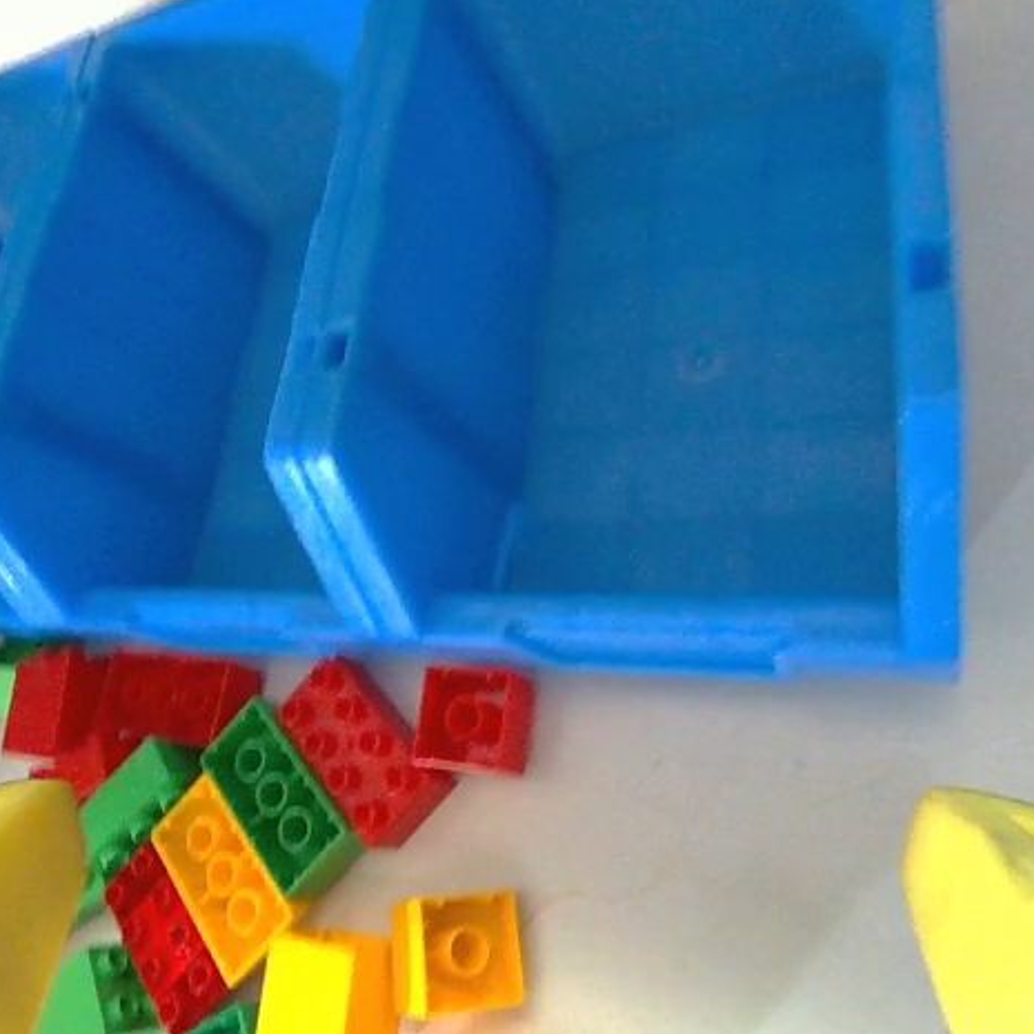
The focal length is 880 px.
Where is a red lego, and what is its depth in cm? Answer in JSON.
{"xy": [341, 723], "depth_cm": 30.0}
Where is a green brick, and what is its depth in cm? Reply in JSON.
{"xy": [276, 797], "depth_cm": 30.6}
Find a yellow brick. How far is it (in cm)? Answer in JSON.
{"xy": [454, 941], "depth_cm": 25.8}
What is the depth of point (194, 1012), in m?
0.289
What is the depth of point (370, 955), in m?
0.266
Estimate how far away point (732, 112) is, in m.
0.334
